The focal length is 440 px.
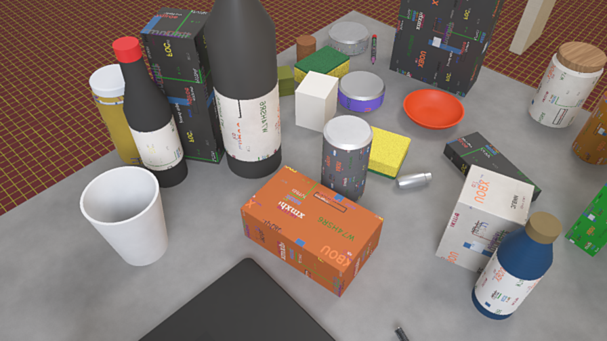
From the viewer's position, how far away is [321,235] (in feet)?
1.784

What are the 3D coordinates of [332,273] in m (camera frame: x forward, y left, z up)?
(0.527, -0.035, -0.123)

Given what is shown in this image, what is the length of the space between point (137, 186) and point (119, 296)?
140mm

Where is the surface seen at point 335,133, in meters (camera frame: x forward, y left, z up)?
(0.581, -0.041, 0.048)

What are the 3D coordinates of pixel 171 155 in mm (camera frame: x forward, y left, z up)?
(636, 190, 22)

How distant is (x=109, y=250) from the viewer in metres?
0.602

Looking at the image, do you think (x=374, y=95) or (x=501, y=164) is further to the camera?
(x=374, y=95)

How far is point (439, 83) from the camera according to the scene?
83.8 cm

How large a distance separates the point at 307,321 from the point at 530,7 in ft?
6.794

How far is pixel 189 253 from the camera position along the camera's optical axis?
0.599 meters

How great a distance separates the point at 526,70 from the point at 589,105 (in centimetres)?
32.2

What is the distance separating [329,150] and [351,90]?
23.5 cm

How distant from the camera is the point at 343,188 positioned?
62.4cm

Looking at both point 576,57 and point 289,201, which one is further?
point 576,57

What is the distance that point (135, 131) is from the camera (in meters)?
0.595

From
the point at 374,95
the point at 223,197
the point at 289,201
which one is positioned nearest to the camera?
the point at 289,201

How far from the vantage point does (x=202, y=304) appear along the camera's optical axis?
53.7cm

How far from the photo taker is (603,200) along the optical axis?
545 mm

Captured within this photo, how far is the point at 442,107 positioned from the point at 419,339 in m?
0.433

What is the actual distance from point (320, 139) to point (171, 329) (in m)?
0.381

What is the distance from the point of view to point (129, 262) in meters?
0.580

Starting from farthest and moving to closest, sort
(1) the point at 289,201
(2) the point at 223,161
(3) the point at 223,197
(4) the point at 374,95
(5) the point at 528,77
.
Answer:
(5) the point at 528,77, (4) the point at 374,95, (2) the point at 223,161, (3) the point at 223,197, (1) the point at 289,201
